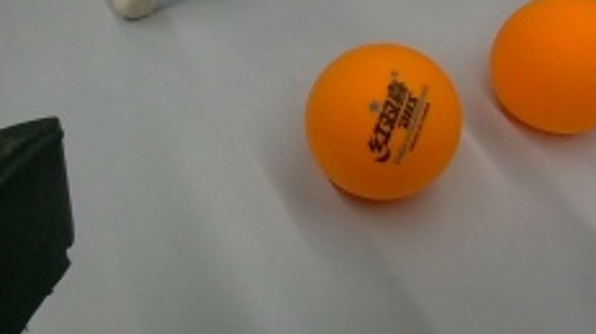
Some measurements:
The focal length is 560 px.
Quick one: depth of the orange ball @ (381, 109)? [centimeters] Around 12.6 centimeters
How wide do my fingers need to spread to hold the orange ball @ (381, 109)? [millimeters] Around 37 millimeters
